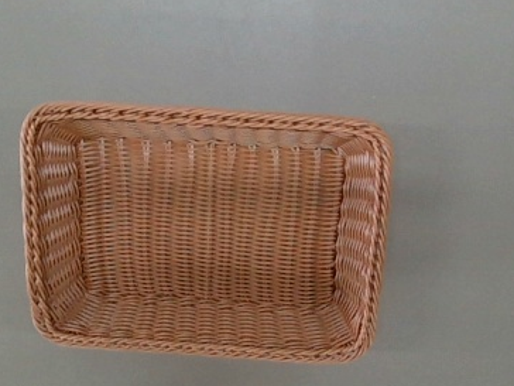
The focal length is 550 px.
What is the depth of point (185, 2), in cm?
53.3
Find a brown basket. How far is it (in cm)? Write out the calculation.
Location: (206, 232)
Edge pixels: (24, 220), (385, 243)
Apparent size = sqrt((385 - 24)^2 + (243 - 220)^2) = 362 px
True size ≈ 34.4 cm
Depth = focal length * true size / apparent size = 550 * 34.4 / 362 = 52.3 cm
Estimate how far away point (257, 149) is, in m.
0.554
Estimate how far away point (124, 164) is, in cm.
56.3
